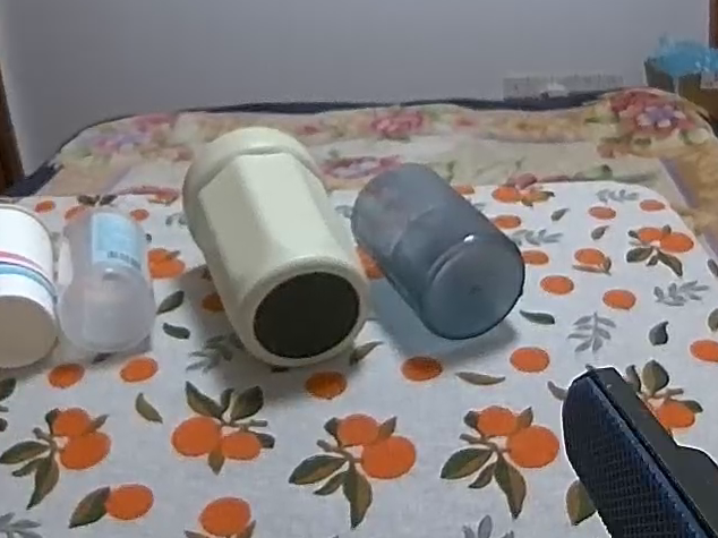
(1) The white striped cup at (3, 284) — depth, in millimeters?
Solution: 351 mm
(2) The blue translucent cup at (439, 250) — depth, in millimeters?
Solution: 343 mm
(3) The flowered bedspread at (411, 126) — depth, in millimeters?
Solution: 1450 mm
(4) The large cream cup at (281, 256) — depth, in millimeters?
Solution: 326 mm
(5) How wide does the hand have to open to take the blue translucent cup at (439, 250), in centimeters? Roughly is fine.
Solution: 6 cm
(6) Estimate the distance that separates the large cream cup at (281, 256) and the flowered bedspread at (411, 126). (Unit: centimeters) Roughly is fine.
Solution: 116 cm
